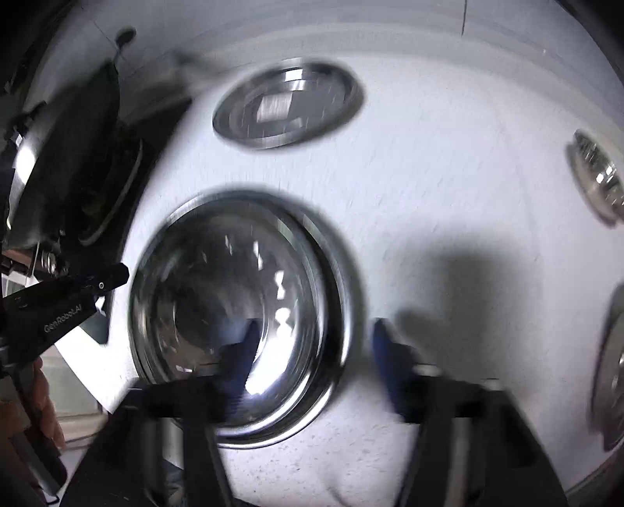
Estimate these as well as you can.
The spot at [398, 181] vs the spot at [501, 316], which is nearer the lens?
The spot at [501, 316].
Where along the depth axis is the spot at [257, 216], counting from the camera?
174 mm.
Looking at this photo, would you say the spot at [277, 75] is nearer to the camera than the spot at [380, 239]?
No.
Depth of the spot at [155, 198] from the viewer?
254 mm.
What's the as-the-crow-flies distance from the spot at [155, 198] to the spot at [501, 316]?
386 mm.
What's the z-distance of the spot at [237, 443] from the camera?
128 mm.
